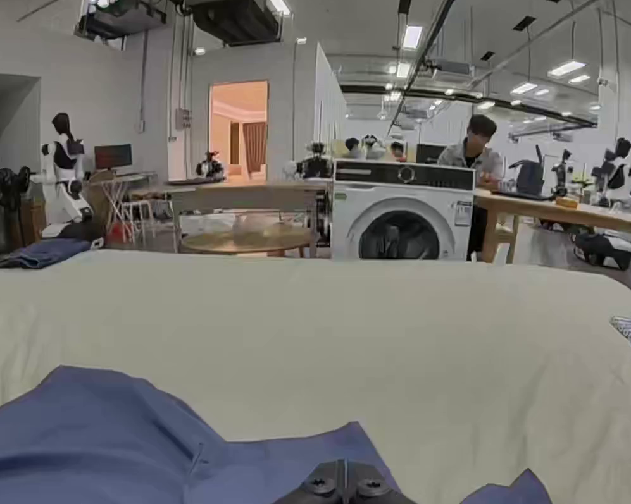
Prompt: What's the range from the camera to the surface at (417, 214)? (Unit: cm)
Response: about 144.9 cm

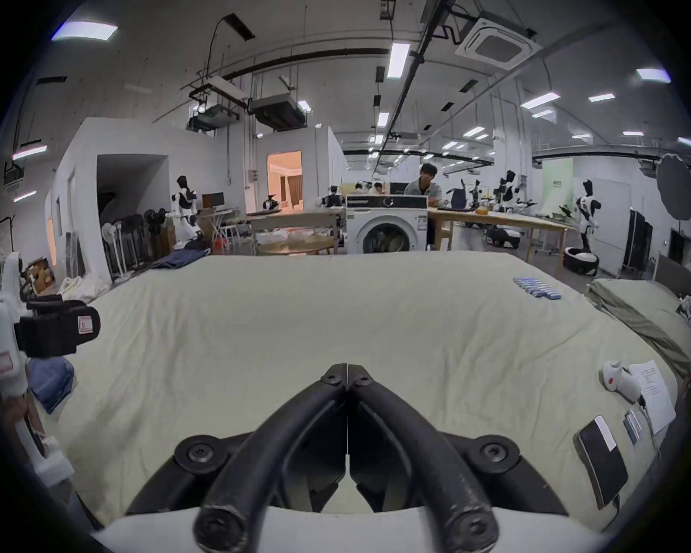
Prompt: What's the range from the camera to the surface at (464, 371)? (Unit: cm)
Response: about 30.3 cm

